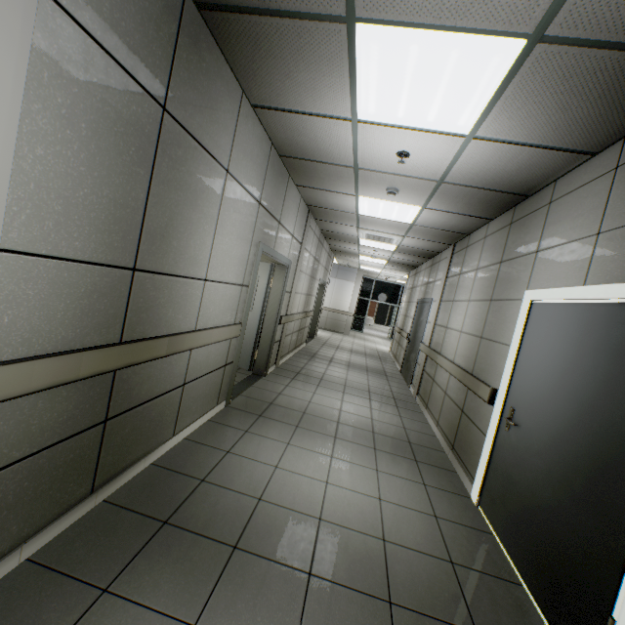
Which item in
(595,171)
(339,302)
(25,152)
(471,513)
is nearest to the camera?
(25,152)

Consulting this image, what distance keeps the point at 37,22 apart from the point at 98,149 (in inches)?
18.3

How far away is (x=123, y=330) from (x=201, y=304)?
3.11 ft

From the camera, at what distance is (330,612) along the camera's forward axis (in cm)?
174

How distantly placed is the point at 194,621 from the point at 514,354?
316cm

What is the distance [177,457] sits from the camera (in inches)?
110

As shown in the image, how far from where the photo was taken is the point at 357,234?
24.4 ft

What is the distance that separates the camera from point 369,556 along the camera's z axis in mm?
2188

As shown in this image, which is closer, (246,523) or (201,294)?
(246,523)

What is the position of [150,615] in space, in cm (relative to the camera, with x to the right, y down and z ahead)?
(-79, 148, 153)

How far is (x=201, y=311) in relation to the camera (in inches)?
116

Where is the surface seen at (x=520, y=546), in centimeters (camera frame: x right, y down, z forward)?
(156, 176, 235)

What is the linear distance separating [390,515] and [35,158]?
3284 mm

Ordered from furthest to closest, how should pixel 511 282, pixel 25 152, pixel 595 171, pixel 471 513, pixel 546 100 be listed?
pixel 511 282, pixel 471 513, pixel 595 171, pixel 546 100, pixel 25 152

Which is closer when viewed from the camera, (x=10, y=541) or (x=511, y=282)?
(x=10, y=541)

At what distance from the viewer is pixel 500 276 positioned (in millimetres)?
3832

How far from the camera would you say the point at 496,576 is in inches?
89.0

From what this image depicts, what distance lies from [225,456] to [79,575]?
4.61 ft

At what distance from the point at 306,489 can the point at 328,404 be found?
7.55 feet

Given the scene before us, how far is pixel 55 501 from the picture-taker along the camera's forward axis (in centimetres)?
179

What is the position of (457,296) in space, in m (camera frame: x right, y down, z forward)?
(2.49, -0.28, 5.38)

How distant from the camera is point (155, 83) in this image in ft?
5.92
